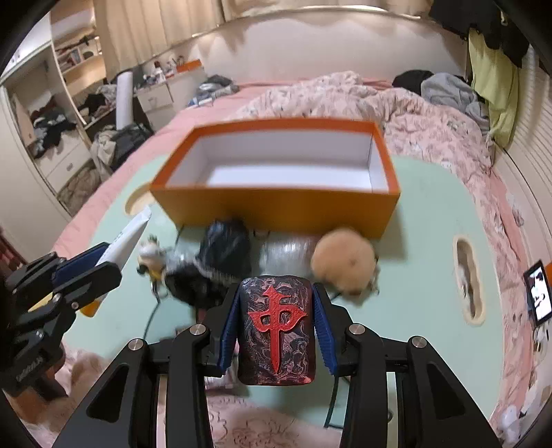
depth from camera for the spot at (121, 291)
Around 201 millimetres.
depth from camera for the spot at (414, 287)
Around 161 millimetres.
depth from camera for the spot at (254, 314)
Around 94 millimetres.
depth from camera for the spot at (342, 365)
Around 62 millimetres.
